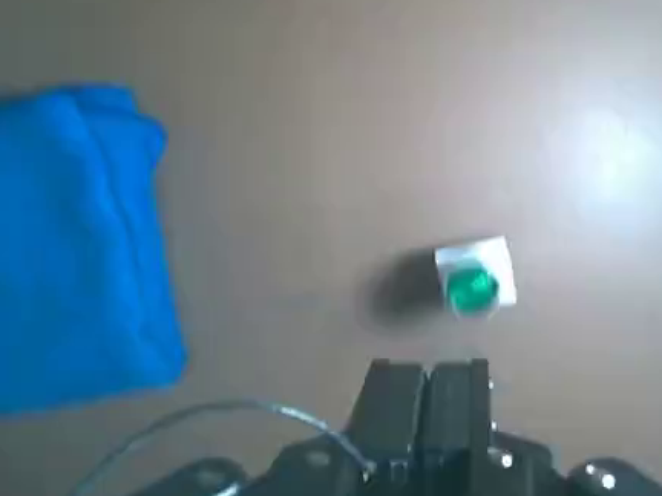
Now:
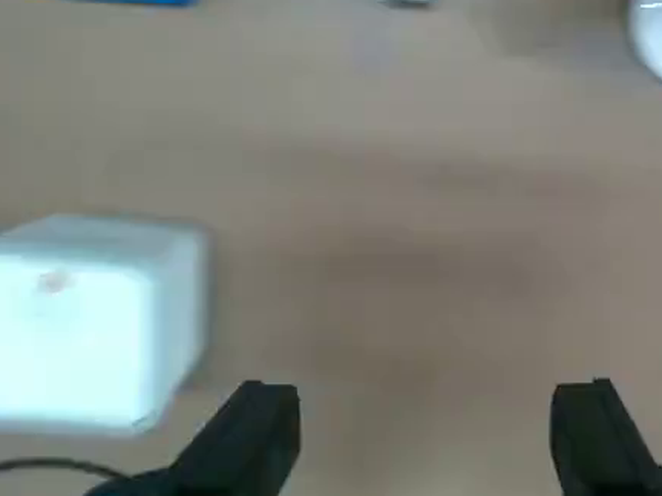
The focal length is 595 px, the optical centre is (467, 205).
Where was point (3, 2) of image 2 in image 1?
out of view
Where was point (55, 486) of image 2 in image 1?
out of view
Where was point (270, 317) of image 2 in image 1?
out of view
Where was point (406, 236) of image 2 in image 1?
out of view
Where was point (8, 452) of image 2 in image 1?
out of view
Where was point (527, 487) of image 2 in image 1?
out of view
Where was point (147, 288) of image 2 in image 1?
out of view
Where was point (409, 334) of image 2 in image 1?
out of view
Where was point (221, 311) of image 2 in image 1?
out of view
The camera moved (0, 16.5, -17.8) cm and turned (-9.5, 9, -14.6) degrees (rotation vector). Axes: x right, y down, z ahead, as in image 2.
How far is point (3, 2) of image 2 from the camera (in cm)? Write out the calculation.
In image 1: out of view, so can't triangulate
Estimated depth ≈ 49.6 cm
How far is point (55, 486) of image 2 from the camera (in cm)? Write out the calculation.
In image 1: out of view, so can't triangulate
Estimated depth ≈ 61.3 cm
